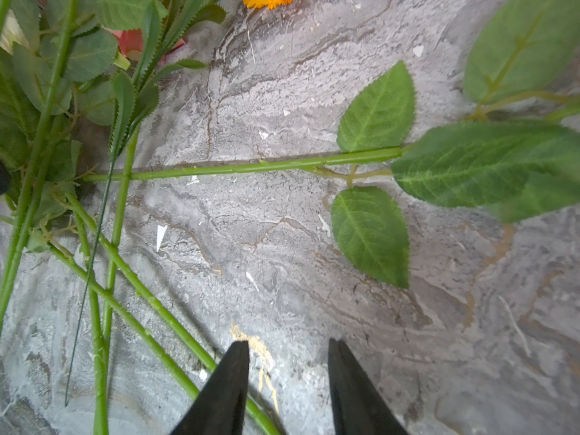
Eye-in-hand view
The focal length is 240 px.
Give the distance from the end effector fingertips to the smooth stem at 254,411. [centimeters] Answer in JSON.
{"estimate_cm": 6.7}
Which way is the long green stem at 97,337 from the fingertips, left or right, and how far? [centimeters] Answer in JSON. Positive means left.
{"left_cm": 14.2}
